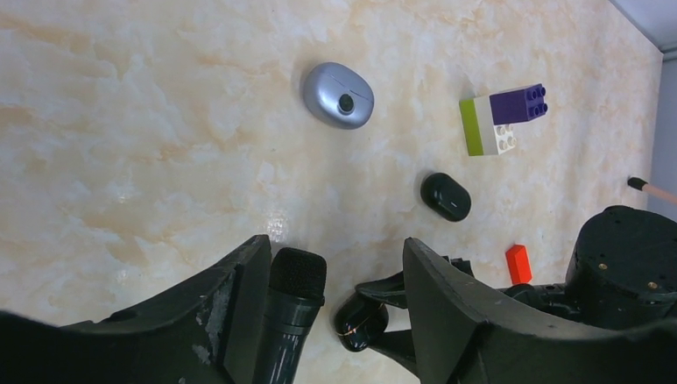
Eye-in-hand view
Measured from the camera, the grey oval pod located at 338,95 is 30.5 centimetres away.
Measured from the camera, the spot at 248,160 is 29.4 centimetres away.
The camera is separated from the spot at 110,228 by 24.3 centimetres.
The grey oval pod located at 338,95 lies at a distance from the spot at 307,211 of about 10.0 centimetres.
